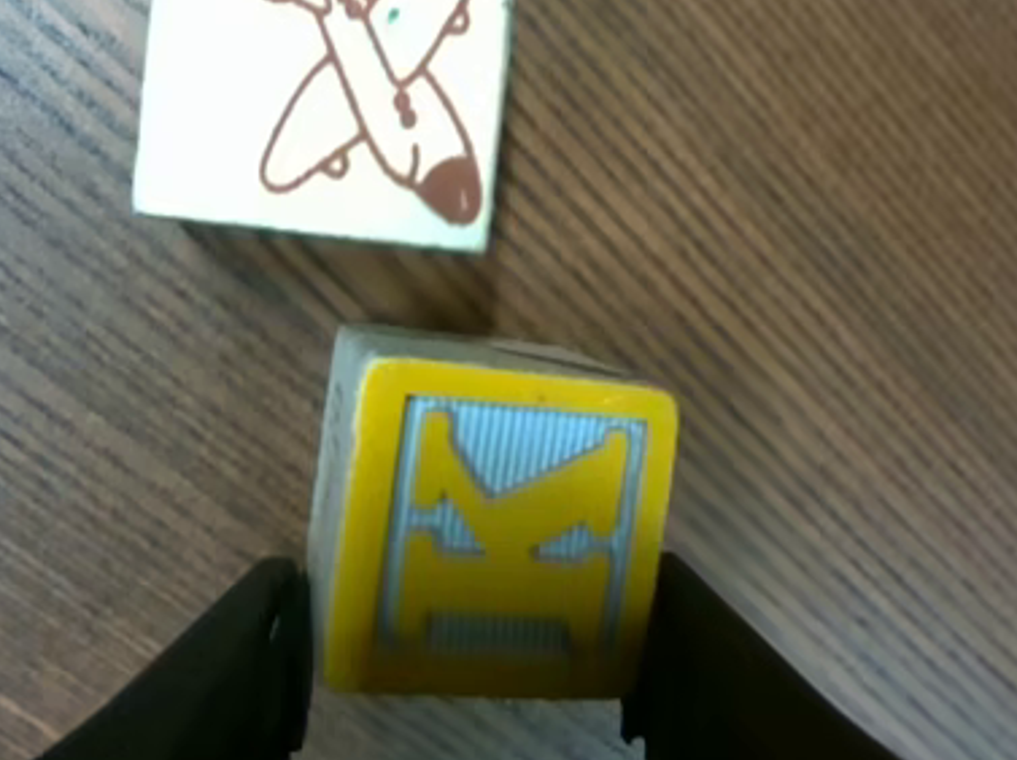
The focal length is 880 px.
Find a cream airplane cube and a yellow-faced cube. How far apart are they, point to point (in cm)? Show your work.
Cream airplane cube: pixel (322, 106), depth ~ 7.2 cm
Yellow-faced cube: pixel (495, 451), depth ~ 7.8 cm
Difference across the image ~ 3.3 cm
Depth difference = 7.8 - 7.2 = 0.6 cm
Distance = sqrt(difference across the image**2 + depth difference**2) = sqrt(3.3**2 + 0.6**2) = 3.4 cm
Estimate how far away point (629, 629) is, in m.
0.081
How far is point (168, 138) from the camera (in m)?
0.070
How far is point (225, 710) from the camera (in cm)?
6.7
